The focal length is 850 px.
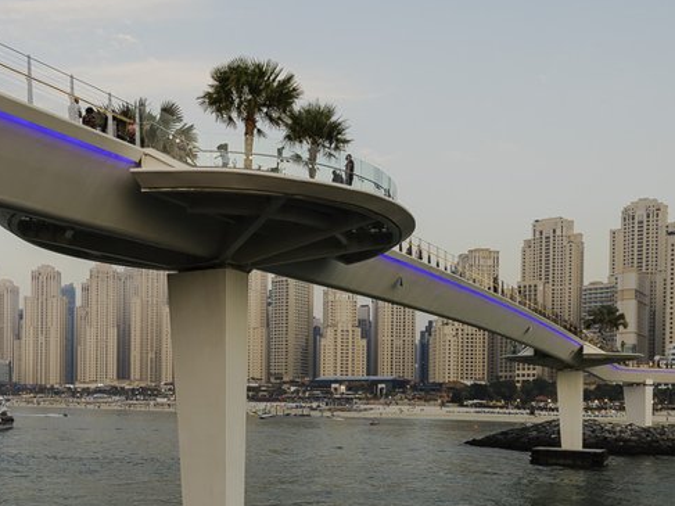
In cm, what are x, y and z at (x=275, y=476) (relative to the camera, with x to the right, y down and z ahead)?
(-431, 1511, 5672)

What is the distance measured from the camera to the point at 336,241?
23.7 m

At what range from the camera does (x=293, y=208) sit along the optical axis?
2021 centimetres

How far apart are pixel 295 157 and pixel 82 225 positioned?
5032mm

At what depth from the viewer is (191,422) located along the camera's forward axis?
2216cm

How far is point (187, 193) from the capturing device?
1915 centimetres

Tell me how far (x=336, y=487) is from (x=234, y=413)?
30.0 metres

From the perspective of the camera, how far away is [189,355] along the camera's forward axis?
72.9ft

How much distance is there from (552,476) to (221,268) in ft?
142

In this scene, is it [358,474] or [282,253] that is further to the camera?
[358,474]

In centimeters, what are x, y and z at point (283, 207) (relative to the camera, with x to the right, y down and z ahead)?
(-131, -105, 1993)

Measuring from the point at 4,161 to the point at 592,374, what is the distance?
64.3 m

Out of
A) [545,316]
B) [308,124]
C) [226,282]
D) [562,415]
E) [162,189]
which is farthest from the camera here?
[562,415]

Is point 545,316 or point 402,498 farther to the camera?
point 545,316

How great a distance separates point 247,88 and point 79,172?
8.24 meters

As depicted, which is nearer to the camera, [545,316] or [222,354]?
[222,354]

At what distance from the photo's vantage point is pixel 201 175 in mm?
18466

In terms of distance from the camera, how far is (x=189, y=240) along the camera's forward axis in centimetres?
2082

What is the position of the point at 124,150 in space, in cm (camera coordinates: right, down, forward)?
(-472, -224, 1858)

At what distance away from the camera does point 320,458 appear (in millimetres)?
73913

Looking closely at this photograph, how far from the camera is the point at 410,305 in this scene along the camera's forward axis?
3655 centimetres

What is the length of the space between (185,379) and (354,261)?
767 centimetres

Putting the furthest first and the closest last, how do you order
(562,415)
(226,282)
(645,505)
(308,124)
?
(562,415) → (645,505) → (308,124) → (226,282)
